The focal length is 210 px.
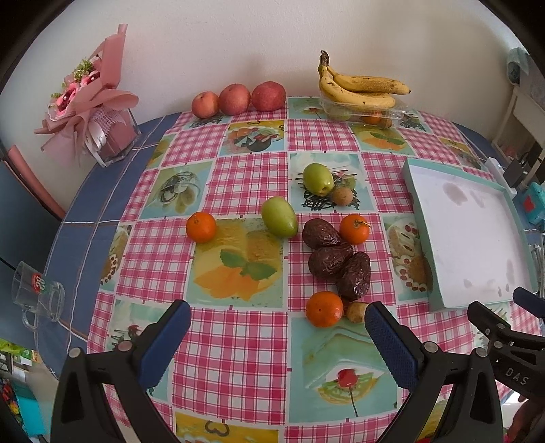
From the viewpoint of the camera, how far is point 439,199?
0.26 m

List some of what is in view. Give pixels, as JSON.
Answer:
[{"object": "glass mug", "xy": [37, 293]}, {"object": "pink bouquet", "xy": [88, 102]}]

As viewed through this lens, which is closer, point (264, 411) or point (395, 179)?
point (264, 411)

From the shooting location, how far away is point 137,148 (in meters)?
0.41

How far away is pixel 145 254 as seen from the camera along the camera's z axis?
0.26 meters

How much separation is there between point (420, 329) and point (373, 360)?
0.07 meters

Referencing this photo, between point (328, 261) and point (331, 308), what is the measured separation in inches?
1.82

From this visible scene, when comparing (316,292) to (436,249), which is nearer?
(316,292)

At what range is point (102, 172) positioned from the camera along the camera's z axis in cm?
39.3

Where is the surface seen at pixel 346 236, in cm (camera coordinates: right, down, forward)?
(7.9, -0.4, 22.6)

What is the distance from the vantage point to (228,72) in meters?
0.39

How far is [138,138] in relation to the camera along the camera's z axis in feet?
1.44

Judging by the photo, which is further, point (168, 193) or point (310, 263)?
point (168, 193)

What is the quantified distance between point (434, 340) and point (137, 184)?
21.23 inches

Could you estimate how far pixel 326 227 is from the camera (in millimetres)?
227

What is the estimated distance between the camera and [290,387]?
6.61 inches

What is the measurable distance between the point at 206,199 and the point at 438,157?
44.0cm

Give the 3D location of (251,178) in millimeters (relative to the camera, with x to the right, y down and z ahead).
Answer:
(-37, -94, 308)
